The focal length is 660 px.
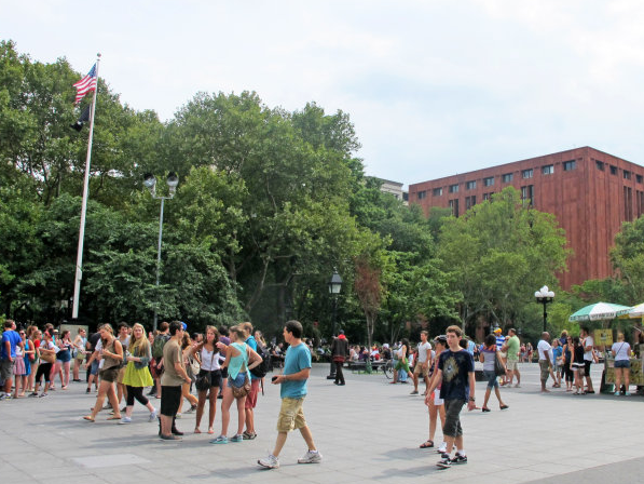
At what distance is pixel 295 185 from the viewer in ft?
122

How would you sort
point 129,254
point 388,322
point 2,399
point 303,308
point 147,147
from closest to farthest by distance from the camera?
point 2,399 < point 129,254 < point 147,147 < point 303,308 < point 388,322

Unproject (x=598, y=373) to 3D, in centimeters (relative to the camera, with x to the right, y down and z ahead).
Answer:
(1370, 650, 3166)

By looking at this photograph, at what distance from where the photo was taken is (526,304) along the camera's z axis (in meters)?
60.1

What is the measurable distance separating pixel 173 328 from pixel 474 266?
48631 millimetres

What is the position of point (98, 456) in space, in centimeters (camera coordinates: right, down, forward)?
(-291, 280, 874)

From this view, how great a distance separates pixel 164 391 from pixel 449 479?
473 centimetres

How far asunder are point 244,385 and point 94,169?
1249 inches

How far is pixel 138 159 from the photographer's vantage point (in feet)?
122

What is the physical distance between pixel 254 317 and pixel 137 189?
34.6ft

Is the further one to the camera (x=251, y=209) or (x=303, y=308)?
(x=303, y=308)

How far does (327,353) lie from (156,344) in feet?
92.0

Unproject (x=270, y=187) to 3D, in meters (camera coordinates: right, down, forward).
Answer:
(-2.89, -3.06, 37.15)

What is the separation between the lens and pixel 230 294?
107ft

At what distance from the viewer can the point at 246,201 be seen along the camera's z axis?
36.6 meters

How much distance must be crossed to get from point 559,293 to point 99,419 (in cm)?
5950

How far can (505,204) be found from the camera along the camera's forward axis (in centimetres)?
6361

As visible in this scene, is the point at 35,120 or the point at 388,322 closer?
the point at 35,120

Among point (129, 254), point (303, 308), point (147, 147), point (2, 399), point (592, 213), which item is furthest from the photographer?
point (592, 213)

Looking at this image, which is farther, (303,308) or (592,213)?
(592,213)

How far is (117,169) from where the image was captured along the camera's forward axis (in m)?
38.8

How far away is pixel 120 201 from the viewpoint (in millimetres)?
40328

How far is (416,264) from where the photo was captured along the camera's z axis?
56847 millimetres
